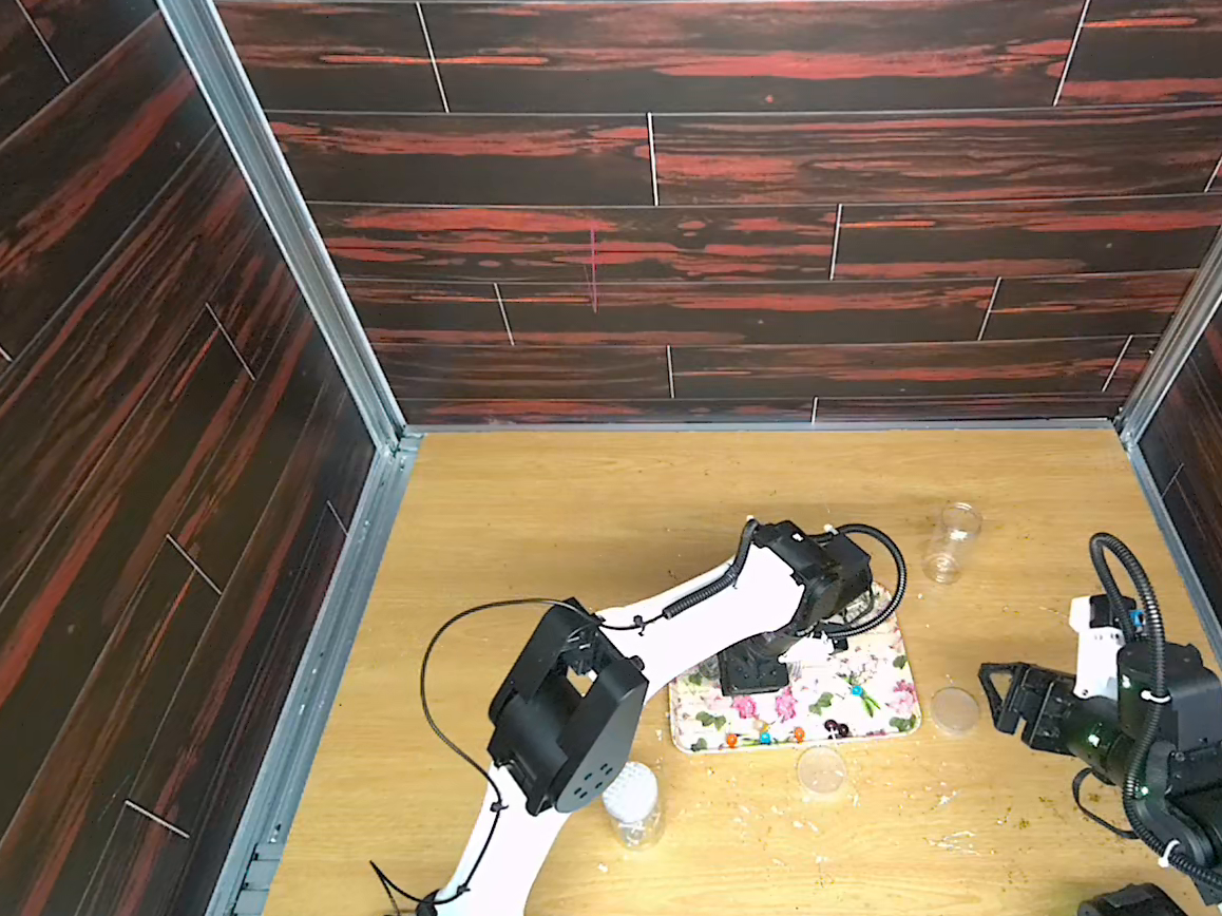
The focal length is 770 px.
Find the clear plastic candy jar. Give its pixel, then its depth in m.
(956, 525), 0.998 m
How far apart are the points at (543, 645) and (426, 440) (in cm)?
77.5
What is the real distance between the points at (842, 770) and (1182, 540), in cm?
64.9
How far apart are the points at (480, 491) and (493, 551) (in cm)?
11.4
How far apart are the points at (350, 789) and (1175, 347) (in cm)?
122.1
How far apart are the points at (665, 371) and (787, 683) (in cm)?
54.5
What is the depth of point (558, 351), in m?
1.127
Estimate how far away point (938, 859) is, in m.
0.825
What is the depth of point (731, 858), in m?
0.830
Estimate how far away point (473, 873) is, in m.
0.604
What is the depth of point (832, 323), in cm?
108.2
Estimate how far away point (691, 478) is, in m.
1.159
